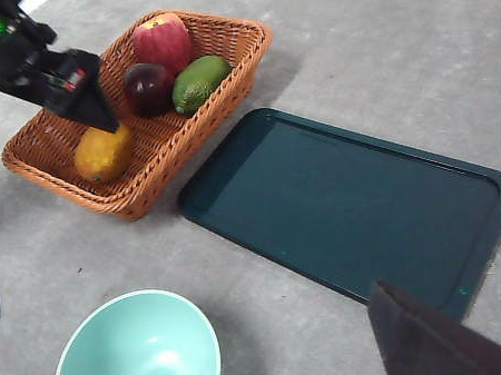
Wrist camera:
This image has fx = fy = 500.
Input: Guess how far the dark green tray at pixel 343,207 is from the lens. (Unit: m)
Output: about 0.45m
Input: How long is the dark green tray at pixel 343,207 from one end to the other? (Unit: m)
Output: about 0.27m
